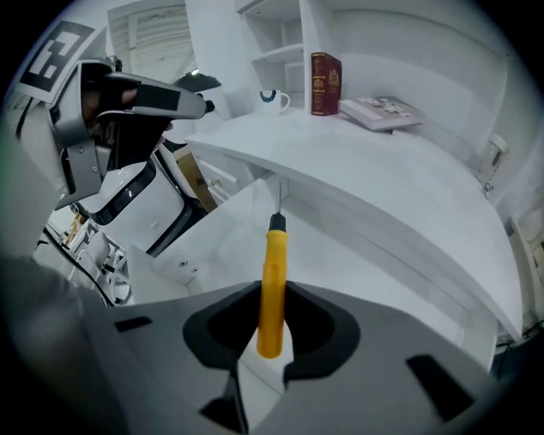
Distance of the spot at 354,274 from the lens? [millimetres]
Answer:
Looks like 179 millimetres.
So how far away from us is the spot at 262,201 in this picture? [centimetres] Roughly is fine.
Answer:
The camera is 24 centimetres from the spot at 262,201.
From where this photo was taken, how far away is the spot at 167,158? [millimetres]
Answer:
I'd say 749 millimetres.
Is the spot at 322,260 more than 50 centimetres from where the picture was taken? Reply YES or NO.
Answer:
NO.
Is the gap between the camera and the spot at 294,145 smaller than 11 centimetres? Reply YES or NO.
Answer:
NO.
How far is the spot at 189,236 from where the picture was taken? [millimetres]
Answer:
The depth is 162 millimetres.
